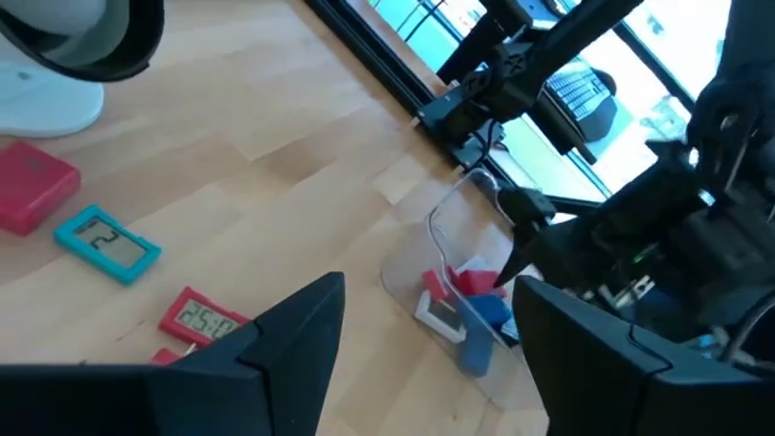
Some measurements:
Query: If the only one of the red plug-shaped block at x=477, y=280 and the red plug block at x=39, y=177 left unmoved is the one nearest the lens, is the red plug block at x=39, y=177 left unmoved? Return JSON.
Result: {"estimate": "yes"}
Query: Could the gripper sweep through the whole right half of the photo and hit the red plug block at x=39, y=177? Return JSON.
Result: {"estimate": "no"}
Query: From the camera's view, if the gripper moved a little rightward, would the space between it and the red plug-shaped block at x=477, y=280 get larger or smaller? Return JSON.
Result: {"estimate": "smaller"}
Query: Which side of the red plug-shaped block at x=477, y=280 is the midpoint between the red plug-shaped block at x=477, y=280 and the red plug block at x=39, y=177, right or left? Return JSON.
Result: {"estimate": "left"}
